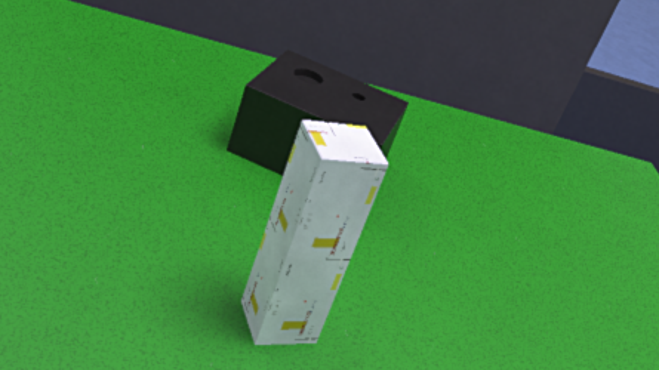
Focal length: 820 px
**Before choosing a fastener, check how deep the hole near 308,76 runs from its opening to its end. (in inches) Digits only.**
0.3

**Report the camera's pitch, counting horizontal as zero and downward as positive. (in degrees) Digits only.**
31

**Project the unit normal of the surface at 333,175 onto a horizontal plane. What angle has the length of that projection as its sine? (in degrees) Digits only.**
90

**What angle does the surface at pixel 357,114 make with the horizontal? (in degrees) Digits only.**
0

